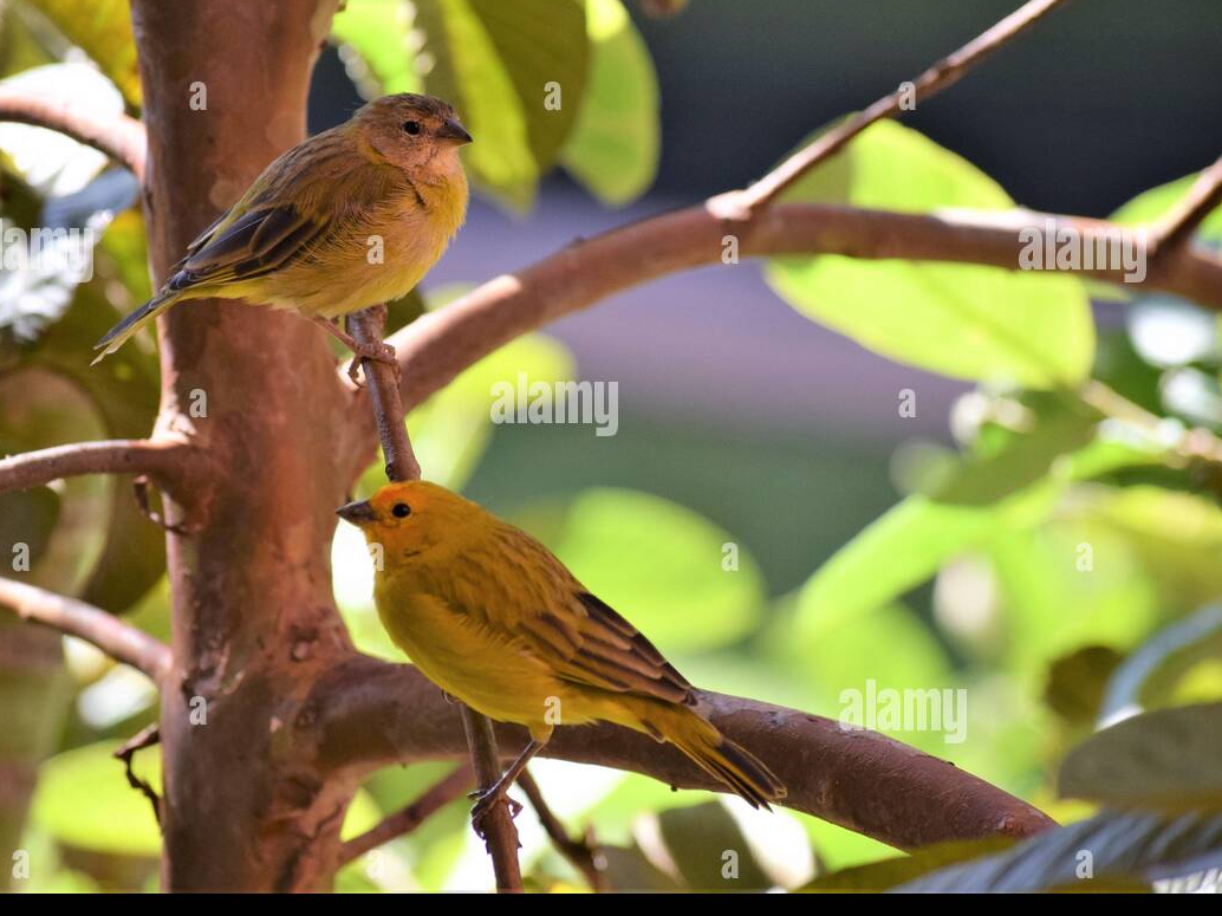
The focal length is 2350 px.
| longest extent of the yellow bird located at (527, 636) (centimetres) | 14.3 |
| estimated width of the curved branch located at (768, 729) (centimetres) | 2.6 |
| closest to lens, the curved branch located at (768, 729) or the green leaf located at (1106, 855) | green leaf |
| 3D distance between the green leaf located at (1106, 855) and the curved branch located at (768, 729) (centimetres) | 15.1 |
